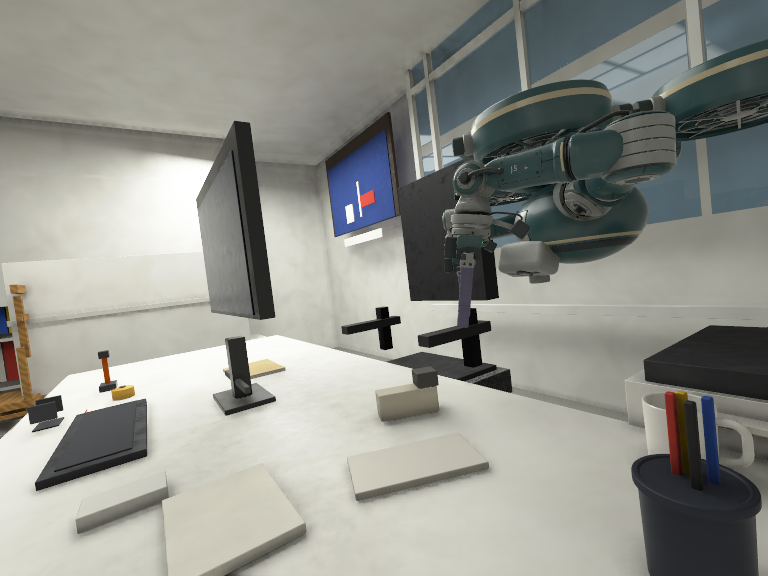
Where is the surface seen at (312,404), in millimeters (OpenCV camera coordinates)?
(-198, 322, 1001)

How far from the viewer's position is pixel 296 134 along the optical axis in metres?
4.602

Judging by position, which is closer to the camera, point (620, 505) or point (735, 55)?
point (620, 505)

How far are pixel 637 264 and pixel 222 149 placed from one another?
2.407 meters

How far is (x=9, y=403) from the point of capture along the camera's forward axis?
98.09 inches

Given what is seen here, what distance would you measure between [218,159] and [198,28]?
2.376 meters

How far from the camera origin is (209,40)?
2.715 metres

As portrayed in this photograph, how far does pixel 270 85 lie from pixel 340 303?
10.551 ft

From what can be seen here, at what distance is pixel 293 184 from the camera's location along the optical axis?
18.691ft

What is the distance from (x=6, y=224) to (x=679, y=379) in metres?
4.958

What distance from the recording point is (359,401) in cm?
98.1

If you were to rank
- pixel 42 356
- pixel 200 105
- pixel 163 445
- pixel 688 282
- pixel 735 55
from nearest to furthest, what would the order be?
pixel 735 55
pixel 163 445
pixel 688 282
pixel 42 356
pixel 200 105

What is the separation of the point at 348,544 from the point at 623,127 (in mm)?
632

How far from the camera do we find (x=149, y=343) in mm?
3108

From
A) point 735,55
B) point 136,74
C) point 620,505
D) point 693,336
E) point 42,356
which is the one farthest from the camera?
point 136,74

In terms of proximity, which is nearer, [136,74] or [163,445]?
[163,445]

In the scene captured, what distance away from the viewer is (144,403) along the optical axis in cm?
114.4

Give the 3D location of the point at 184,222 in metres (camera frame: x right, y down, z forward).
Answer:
(-2.314, -0.760, 4.203)

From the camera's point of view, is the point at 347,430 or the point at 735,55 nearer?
the point at 735,55

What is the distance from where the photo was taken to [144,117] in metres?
3.731

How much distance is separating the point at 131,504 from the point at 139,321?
9.841ft

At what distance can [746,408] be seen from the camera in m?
0.541

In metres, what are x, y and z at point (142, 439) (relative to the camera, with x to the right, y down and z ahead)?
(-0.563, 0.353, 0.845)
